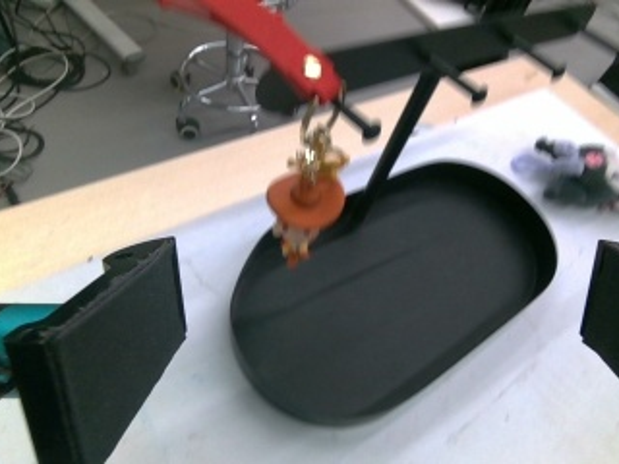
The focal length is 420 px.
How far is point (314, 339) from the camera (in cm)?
30.1
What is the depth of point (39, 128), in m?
1.150
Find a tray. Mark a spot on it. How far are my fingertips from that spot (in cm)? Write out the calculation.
Where the fingertips would meet: at (376, 260), depth: about 11.4 cm
Tray: at (472, 319), depth: about 34.0 cm
Ahead = object depth - fingertip depth = 34.0 - 11.4 = 22.6 cm
Right of the fingertips: about 9.8 cm
Down from the fingertips: about 6.4 cm
Distance = sqrt(ahead^2 + right^2 + down^2) = sqrt(22.6^2 + 9.8^2 + 6.4^2) = 25.5 cm
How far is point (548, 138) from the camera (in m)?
0.521
